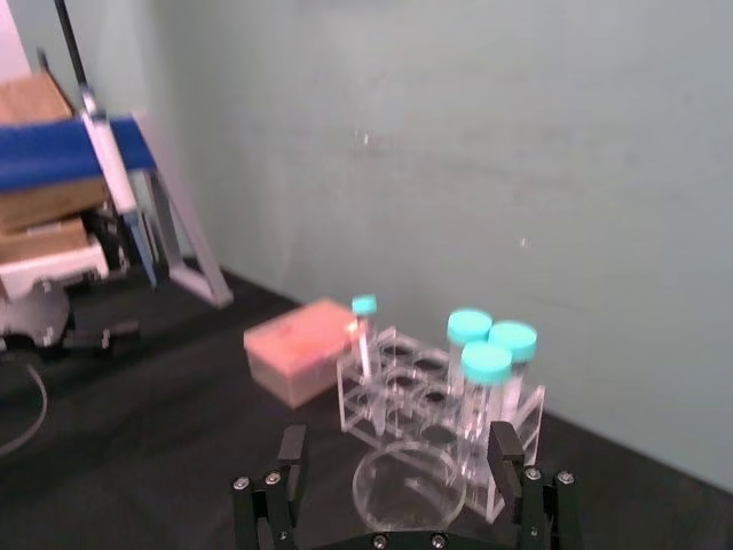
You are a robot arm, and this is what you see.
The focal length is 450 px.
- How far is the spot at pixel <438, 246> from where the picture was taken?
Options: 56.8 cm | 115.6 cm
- 56.8 cm
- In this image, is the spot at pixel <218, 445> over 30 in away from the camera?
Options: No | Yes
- No
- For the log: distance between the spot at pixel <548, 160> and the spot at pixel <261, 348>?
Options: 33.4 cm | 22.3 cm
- 33.4 cm
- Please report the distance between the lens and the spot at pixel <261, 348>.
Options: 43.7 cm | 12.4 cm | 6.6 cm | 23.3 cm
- 43.7 cm
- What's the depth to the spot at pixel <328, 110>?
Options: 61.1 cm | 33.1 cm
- 61.1 cm
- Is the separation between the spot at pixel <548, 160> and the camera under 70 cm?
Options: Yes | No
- Yes
